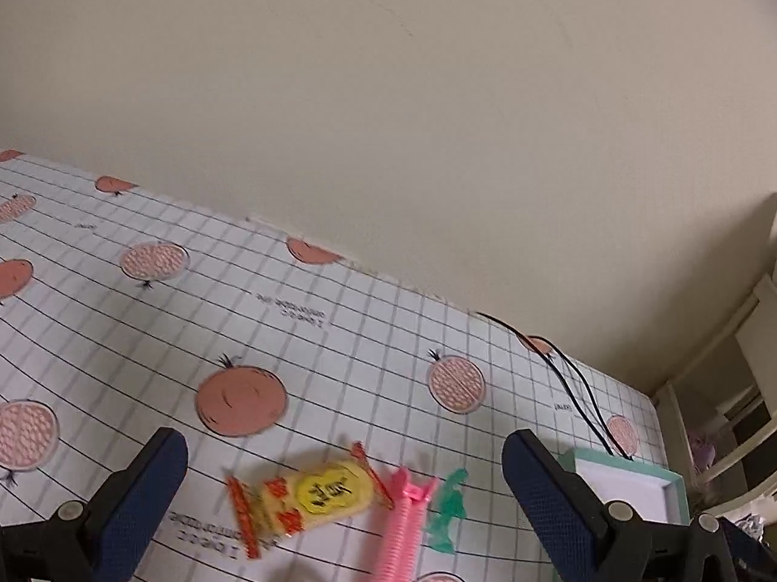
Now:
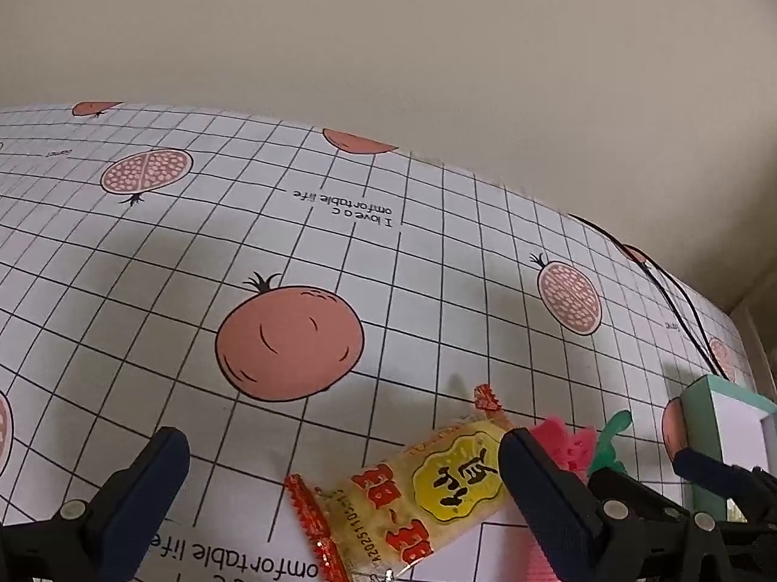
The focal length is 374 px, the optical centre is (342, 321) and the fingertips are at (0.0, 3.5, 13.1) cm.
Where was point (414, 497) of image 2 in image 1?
[296, 497]
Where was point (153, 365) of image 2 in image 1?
[156, 406]
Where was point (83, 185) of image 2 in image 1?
[107, 263]
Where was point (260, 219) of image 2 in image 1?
[232, 315]
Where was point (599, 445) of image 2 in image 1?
[441, 489]
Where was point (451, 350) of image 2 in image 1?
[345, 417]
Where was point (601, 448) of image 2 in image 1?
[444, 490]
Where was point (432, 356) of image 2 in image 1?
[330, 420]
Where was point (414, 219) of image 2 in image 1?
[340, 322]
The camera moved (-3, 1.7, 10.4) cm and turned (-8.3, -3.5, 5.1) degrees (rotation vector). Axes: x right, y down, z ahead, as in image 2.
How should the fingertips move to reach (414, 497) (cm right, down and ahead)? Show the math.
In image 1: (296, 497)
Lens distortion: too large to triangulate
Depth by eye ≈ 11.3 cm
Right of the camera ≈ 2.4 cm
Down from the camera ≈ 5.9 cm
From the fingertips = (right, down, depth) − fingertips = (2.4, 5.9, 11.3) − (0.0, 3.5, 13.1) = (2.4, 2.4, -1.8) cm
Between the fingers? no
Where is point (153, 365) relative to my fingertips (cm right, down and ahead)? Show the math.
In image 1: (156, 406)
Lens distortion: too large to triangulate
Depth by eye ≈ 14.7 cm
Right of the camera ≈ -8.2 cm
Down from the camera ≈ 1.9 cm
From the fingertips = (right, down, depth) − fingertips = (-8.2, 1.9, 14.7) − (0.0, 3.5, 13.1) = (-8.2, -1.6, 1.6) cm
Between the fingers? no
